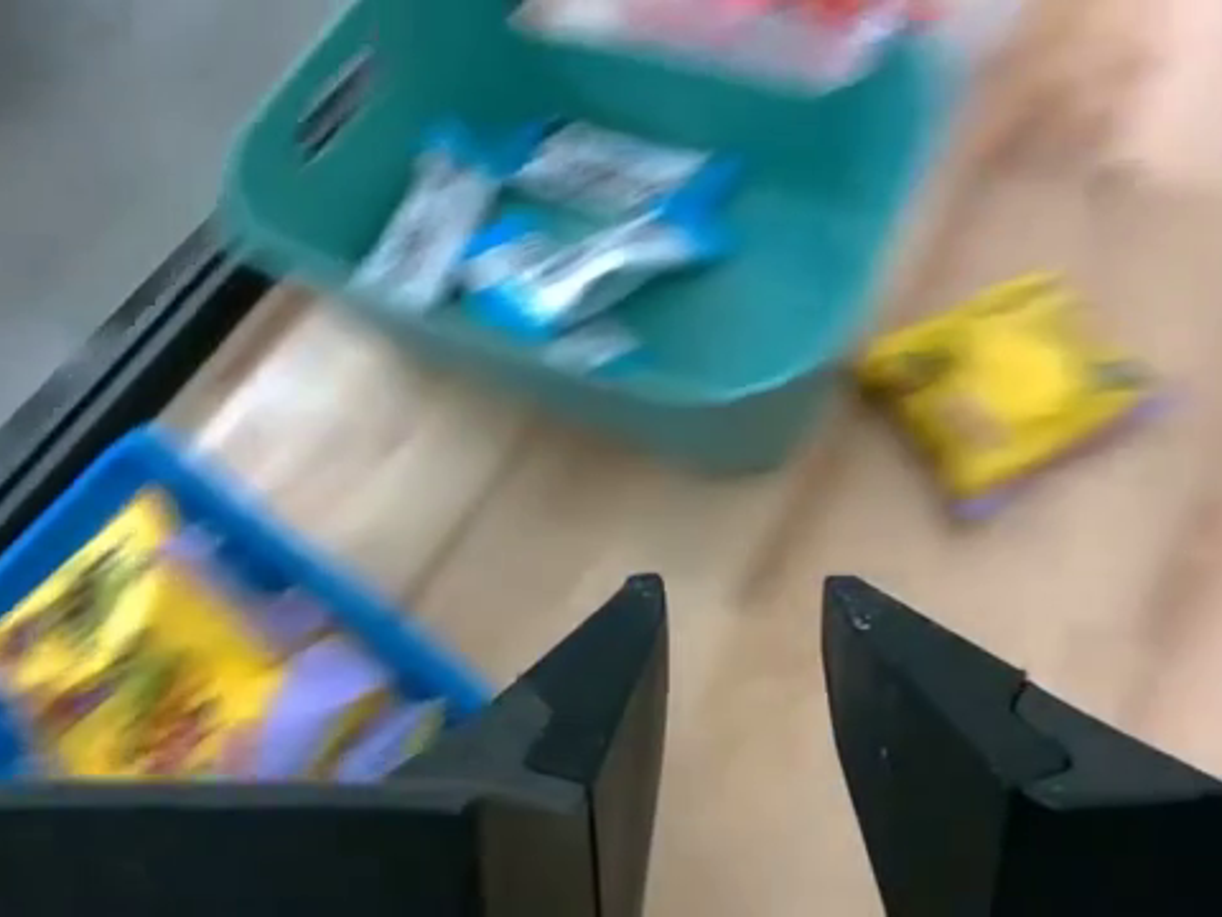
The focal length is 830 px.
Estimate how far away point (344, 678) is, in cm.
21.2
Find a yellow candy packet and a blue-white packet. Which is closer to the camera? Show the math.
Yellow candy packet: pixel (1001, 383), depth ≈ 25.7 cm
Blue-white packet: pixel (406, 268), depth ≈ 30.0 cm
Comparison: 25.7 < 30.0
Closer to the camera: yellow candy packet
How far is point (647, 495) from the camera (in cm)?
27.7
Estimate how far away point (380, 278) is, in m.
0.297
